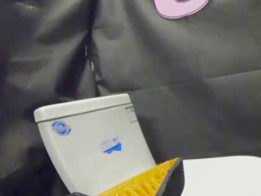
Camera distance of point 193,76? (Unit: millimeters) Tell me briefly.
About 801 mm.
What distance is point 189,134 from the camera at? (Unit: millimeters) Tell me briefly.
Approximately 847 mm.
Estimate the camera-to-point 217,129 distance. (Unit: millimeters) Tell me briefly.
It's roughly 775 mm from the lens.
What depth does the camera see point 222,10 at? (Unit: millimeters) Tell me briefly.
Roughly 699 mm.
